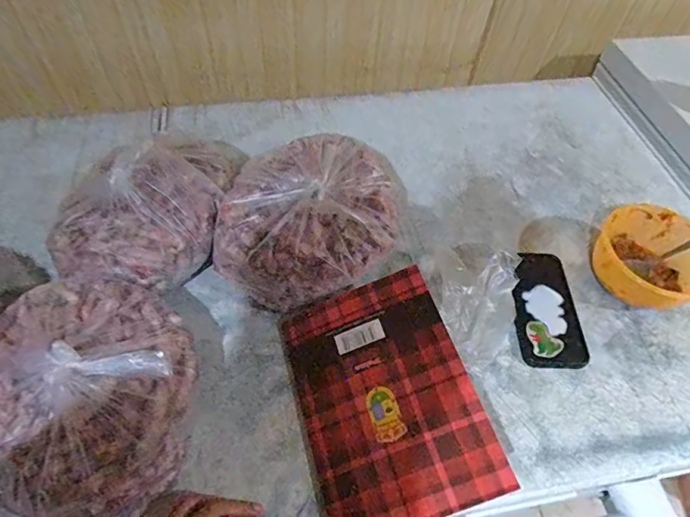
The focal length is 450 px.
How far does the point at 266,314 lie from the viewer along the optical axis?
1.789ft

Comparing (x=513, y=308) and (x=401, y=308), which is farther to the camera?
(x=513, y=308)

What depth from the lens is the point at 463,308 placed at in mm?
521

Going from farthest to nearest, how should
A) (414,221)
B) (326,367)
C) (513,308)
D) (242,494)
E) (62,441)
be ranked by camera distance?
(414,221), (513,308), (326,367), (242,494), (62,441)

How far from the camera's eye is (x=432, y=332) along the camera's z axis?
1.569ft

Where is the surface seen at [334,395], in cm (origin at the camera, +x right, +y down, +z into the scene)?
(-1.1, 14.6, 47.9)

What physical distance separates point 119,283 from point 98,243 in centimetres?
4.9

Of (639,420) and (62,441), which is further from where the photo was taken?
(639,420)

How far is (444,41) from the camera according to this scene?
0.807 metres

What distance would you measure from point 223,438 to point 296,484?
9.0 centimetres

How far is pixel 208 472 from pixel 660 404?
0.505 meters

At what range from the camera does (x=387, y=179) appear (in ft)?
1.835

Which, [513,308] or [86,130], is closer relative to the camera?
[513,308]

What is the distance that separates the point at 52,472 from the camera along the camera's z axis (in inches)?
15.00

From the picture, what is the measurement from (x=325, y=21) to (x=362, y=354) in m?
0.571

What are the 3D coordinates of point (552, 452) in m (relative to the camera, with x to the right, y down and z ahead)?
(0.219, 0.206, 0.475)

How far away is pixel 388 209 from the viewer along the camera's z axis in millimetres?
546

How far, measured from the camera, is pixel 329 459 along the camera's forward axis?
1.484 ft

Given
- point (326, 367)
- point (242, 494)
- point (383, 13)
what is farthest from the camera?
point (383, 13)

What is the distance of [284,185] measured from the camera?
53.4 centimetres

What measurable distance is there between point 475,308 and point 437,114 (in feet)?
1.281

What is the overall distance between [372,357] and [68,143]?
60.5cm

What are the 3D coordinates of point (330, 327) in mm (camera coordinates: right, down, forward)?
(-17, 79, 513)
